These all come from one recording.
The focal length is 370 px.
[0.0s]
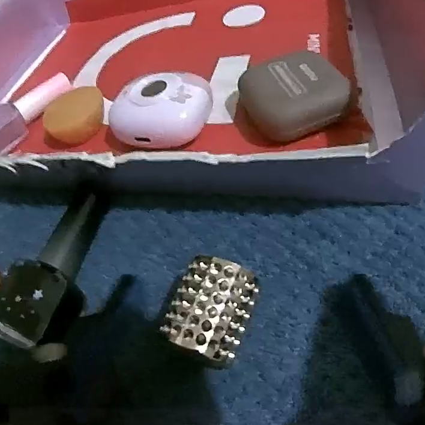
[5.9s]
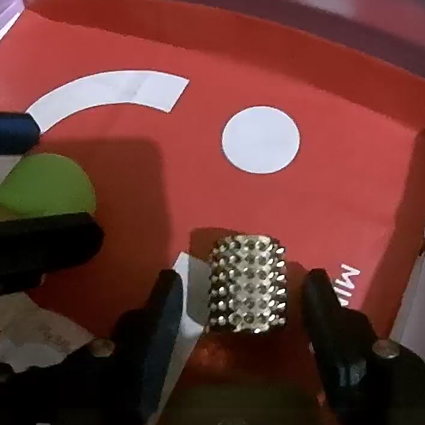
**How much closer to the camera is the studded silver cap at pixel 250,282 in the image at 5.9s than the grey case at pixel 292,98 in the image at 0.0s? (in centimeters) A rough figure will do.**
5 cm

